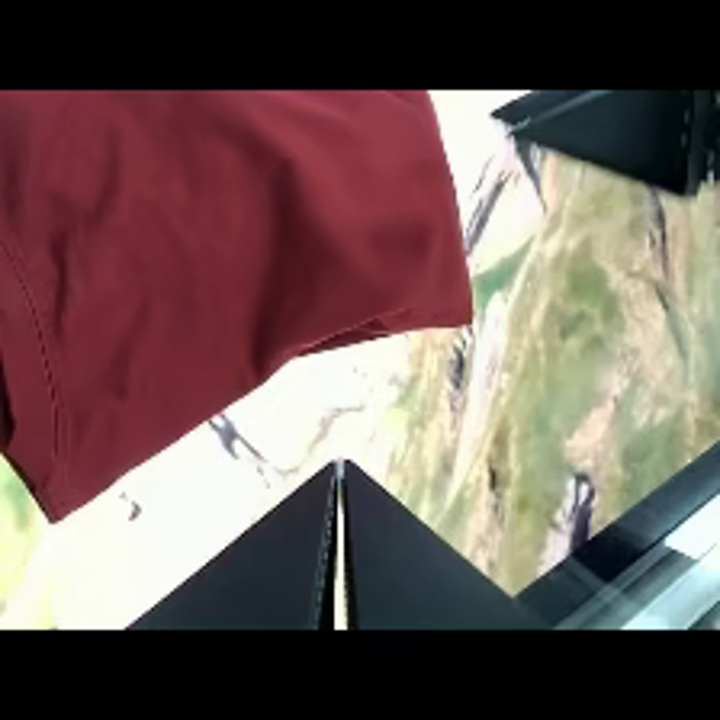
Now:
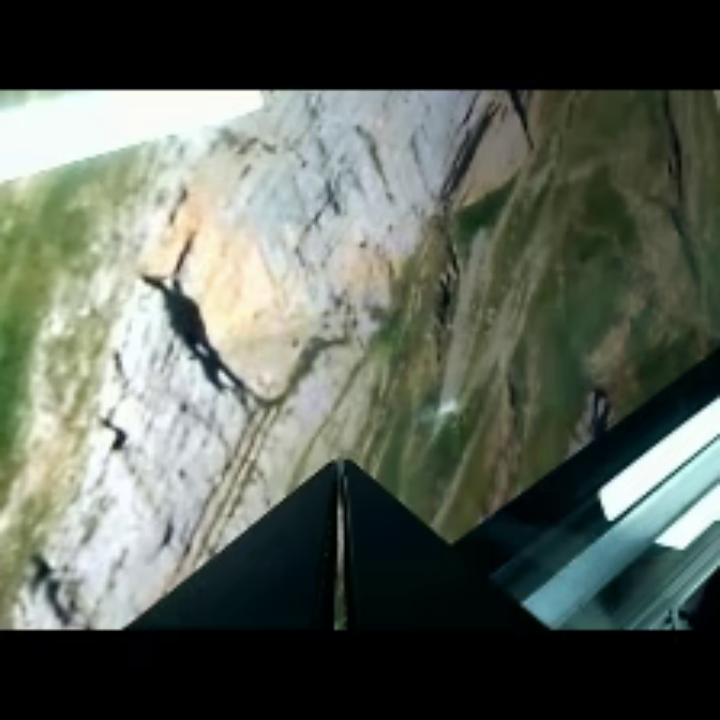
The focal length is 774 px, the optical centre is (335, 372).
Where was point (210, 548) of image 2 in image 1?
hidden
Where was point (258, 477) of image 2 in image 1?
hidden
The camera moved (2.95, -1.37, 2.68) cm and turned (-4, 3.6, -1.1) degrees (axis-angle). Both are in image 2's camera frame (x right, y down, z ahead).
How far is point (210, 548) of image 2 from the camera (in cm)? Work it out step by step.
Same point in image 1: hidden, so can't triangulate
Depth ≈ 46.3 cm
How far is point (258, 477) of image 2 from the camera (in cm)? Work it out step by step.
Same point in image 1: hidden, so can't triangulate
Depth ≈ 47.5 cm
